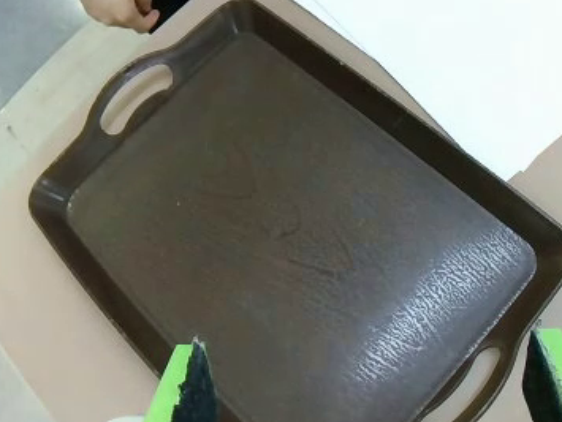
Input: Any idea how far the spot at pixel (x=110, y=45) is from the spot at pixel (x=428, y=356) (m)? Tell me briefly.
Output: Roughly 1.639 m in a straight line.
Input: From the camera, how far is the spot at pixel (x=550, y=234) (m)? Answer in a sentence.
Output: I'd estimate 0.407 m.
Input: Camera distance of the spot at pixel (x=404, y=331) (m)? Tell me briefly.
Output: About 0.423 m.
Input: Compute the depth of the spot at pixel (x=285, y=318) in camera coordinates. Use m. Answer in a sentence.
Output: The camera is 0.445 m from the spot at pixel (x=285, y=318).
